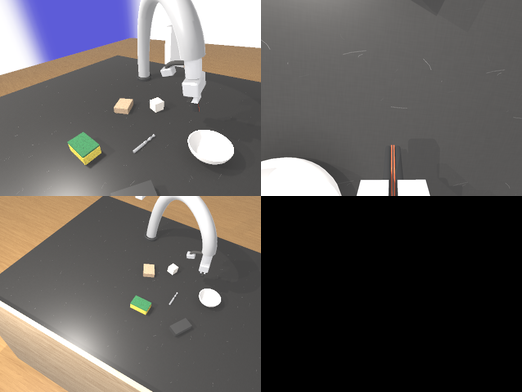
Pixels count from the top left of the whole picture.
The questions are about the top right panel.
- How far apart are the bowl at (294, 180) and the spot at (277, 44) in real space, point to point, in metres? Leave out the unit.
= 0.145
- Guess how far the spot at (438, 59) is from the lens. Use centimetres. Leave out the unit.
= 18.5
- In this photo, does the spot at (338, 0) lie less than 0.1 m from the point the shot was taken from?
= no
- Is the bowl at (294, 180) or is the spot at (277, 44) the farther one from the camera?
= bowl at (294, 180)
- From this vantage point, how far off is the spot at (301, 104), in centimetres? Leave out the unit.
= 17.9
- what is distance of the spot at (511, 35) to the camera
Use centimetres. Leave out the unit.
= 18.8
